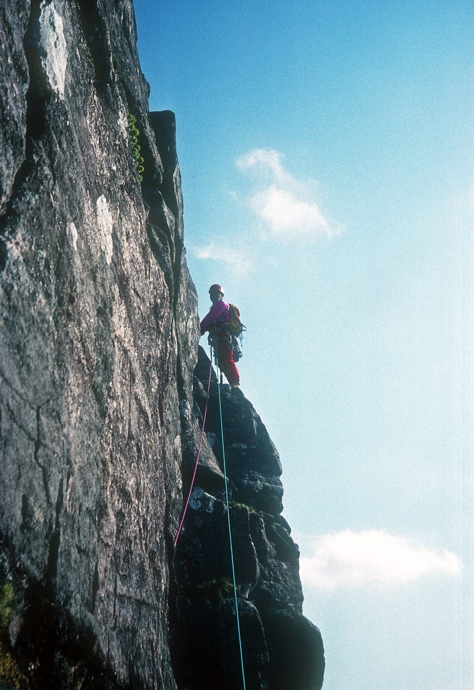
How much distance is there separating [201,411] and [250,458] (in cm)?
149

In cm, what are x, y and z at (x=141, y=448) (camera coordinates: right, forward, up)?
(-100, 498, -109)

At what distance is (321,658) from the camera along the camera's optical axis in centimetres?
775

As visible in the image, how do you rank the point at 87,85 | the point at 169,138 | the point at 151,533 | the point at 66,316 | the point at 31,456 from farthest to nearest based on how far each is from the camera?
the point at 169,138
the point at 151,533
the point at 87,85
the point at 66,316
the point at 31,456

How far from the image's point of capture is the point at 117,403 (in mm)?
4230

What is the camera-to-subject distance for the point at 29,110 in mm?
2959

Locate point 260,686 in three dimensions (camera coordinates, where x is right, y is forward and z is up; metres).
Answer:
(0.33, 6.75, -4.87)

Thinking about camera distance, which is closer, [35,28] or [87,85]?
[35,28]

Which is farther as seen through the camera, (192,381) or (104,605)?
(192,381)

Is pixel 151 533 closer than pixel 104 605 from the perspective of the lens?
No

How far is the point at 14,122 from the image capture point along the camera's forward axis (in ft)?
8.65

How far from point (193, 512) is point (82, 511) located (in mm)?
5059

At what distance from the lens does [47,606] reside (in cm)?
269

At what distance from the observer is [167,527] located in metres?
6.18

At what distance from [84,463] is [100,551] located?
771 millimetres

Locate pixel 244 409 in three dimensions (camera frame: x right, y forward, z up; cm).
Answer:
(17, 1098, -151)

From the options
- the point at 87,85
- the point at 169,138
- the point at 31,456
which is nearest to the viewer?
the point at 31,456

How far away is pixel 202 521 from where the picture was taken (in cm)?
795

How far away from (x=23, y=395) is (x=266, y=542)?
714cm

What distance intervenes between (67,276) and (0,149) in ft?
3.11

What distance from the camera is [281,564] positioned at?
8.61 metres

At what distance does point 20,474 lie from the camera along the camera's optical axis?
2.45 meters

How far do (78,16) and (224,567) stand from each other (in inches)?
297
